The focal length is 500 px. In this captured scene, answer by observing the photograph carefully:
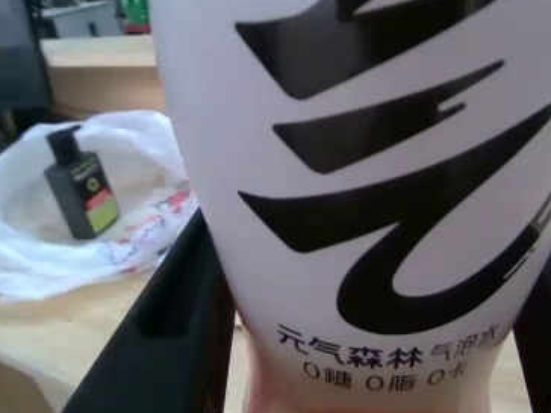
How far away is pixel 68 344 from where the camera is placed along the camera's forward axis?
0.504m

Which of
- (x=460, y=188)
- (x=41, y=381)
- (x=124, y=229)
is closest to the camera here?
(x=460, y=188)

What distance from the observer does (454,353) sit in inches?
3.18

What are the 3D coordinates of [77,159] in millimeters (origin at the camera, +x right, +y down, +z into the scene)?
(-241, -58, 642)

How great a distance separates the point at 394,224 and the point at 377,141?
0.013 meters

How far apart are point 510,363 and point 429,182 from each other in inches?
13.88

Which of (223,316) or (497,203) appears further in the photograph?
(223,316)

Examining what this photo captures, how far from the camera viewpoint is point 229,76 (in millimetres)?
62

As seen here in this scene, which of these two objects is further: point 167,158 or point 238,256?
point 167,158

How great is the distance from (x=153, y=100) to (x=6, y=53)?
24.6 cm

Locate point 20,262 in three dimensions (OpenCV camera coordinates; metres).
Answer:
(-0.278, 0.062, 0.579)

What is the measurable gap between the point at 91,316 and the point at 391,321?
50.8cm

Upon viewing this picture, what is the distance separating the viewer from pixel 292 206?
68mm

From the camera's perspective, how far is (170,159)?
72.9 centimetres

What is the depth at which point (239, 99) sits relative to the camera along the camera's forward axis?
0.063 meters

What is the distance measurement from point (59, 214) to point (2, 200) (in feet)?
0.245

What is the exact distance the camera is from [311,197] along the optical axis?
0.066 meters

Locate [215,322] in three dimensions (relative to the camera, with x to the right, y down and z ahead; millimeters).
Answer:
(-10, 20, 87)

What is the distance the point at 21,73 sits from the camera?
0.905 metres

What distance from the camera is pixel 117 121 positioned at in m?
0.723

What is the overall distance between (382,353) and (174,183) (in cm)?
68.2

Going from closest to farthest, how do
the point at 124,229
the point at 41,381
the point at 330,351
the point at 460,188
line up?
1. the point at 460,188
2. the point at 330,351
3. the point at 41,381
4. the point at 124,229

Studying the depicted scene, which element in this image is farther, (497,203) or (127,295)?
(127,295)
